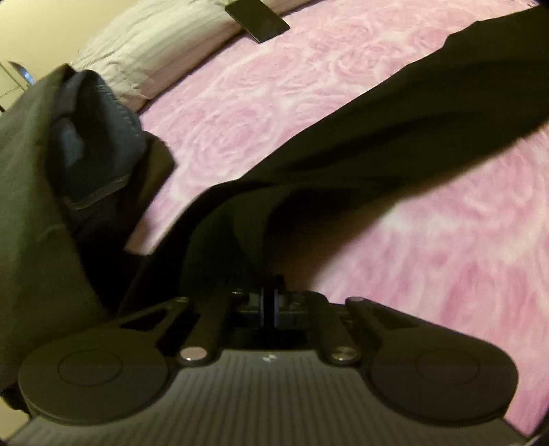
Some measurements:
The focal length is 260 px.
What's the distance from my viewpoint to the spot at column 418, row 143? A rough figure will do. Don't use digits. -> Sixteen centimetres
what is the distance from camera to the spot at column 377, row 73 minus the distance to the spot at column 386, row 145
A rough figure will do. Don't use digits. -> Nine centimetres
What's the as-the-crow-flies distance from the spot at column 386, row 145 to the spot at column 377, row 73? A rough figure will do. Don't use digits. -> Seventeen centimetres
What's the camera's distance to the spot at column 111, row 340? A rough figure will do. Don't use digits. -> Six centimetres
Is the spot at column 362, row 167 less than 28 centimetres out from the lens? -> Yes
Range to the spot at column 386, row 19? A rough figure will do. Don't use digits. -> Thirty-three centimetres
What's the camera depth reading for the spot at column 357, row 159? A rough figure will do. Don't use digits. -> Sixteen centimetres
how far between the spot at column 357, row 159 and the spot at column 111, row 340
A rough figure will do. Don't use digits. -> Seventeen centimetres
